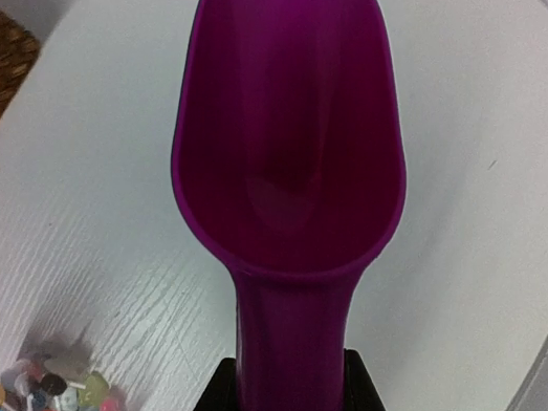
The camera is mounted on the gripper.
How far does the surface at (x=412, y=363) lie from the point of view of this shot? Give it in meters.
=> about 0.216 meters
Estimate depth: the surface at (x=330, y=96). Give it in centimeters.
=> about 11.8 centimeters
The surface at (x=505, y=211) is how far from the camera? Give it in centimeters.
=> about 22.8 centimeters
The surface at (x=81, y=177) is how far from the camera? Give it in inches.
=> about 7.7 inches
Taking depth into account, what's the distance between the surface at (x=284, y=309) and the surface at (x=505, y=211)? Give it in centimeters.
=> about 23.4 centimeters
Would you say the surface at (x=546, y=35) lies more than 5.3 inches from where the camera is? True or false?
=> true
